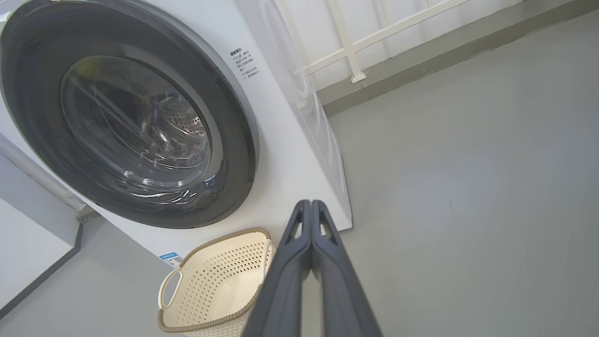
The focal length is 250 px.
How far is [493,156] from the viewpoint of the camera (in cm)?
60.5

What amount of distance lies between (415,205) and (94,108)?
0.747 metres

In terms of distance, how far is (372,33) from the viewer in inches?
45.27

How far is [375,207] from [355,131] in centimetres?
45.6

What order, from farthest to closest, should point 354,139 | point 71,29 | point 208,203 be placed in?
point 354,139
point 208,203
point 71,29

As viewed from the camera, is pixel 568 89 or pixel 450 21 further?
pixel 450 21

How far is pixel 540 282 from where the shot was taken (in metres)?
0.372

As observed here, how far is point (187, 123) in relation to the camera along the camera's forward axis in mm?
498

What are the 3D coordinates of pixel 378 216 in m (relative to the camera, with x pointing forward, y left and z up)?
(0.632, -0.204, -0.126)

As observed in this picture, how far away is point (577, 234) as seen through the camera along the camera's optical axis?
0.392 meters

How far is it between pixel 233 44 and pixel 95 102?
329 millimetres

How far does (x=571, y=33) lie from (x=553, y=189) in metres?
0.847

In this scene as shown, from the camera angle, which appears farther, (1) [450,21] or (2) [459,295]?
(1) [450,21]

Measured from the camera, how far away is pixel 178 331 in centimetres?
47.3

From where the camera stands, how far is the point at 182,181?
0.562 meters

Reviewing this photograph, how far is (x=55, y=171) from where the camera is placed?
48.4 centimetres

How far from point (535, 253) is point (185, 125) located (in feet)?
2.269

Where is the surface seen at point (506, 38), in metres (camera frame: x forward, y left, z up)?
(1.013, -0.905, 0.567)

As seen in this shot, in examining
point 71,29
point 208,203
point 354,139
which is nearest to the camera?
point 71,29

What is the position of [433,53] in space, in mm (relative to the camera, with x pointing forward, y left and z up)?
(1109, -621, 533)

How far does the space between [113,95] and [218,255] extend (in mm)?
448

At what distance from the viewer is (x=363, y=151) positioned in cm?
89.0

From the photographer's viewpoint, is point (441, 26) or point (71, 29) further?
point (441, 26)
